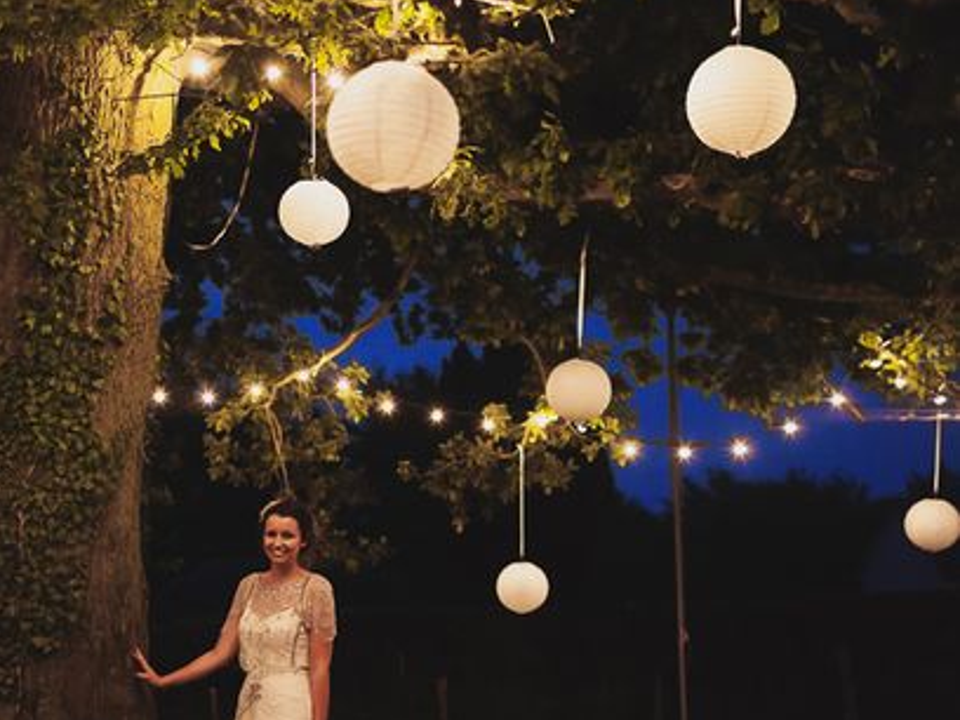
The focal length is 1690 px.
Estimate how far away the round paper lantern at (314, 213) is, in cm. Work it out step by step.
Edges: (277, 211), (351, 211)
Actual span ≈ 28.5 cm
Span in the image = 351 - 277 = 74 px
Distance = focal length * actual span / span in the image = 1690 * 28.5 / 74 = 650.9 cm
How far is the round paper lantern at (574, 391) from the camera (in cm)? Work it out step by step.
Edges: (544, 391), (612, 391)
Actual span ≈ 31.5 cm
Span in the image = 612 - 544 = 68 px
Distance = focal length * actual span / span in the image = 1690 * 31.5 / 68 = 782.9 cm
